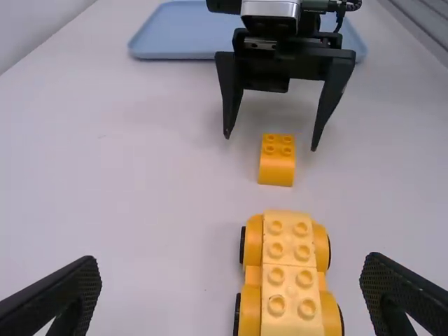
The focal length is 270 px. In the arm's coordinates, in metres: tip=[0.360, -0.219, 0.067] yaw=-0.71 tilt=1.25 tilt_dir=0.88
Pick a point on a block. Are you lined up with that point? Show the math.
Block: at (276, 160)
Where the gripper would land if it went straight down: (241, 332)
Error right in the image: about 0.037 m
Error up in the image: about 0.137 m
Image right, in the arm's axes = (cos(yaw), sin(yaw)) = (cos(-0.71), sin(-0.71)) = (0.758, -0.652)
Image up, in the arm's axes = (-sin(yaw), cos(yaw)) = (0.652, 0.758)
Move = error right * image right + error up * image up = 0.037 * (0.758, -0.652) + 0.137 * (0.652, 0.758) = (0.117, 0.080) m
Goal = tip + move = (0.360, -0.219) + (0.117, 0.080) = (0.477, -0.139) m
Distance to move = sqrt(0.117^2 + 0.080^2) = 0.142 m
Lined up (within 0.02 m)? 0.142 >= 0.02, so no
